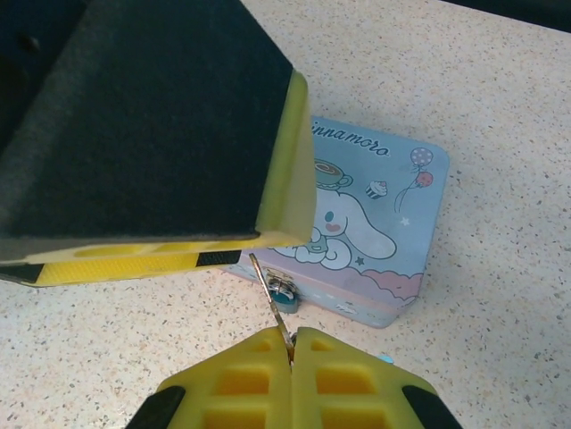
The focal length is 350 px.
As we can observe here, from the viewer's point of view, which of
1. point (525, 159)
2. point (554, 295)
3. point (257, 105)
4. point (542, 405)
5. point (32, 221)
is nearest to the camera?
point (32, 221)

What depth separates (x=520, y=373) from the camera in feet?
0.814

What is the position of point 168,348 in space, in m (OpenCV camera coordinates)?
(-0.095, 0.104, 0.278)

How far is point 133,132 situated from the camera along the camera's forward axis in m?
0.047

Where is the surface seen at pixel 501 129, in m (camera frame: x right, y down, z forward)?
(0.219, -0.090, 0.352)

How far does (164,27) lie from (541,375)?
312 mm

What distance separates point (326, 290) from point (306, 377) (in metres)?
0.165

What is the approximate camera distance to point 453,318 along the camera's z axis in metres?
0.270

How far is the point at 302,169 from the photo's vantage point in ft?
0.233

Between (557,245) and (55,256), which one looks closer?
(55,256)

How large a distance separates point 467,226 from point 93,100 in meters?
0.319

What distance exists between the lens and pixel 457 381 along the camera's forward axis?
24.9 cm

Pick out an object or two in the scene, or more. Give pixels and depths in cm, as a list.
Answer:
- padlock (285, 297): 25.8 cm
- tin (393, 241): 22.5 cm

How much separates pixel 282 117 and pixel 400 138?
0.722ft

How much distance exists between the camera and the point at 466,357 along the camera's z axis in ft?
0.840

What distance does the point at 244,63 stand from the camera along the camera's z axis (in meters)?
0.061

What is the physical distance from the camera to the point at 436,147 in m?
0.256

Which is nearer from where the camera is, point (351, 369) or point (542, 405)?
point (351, 369)
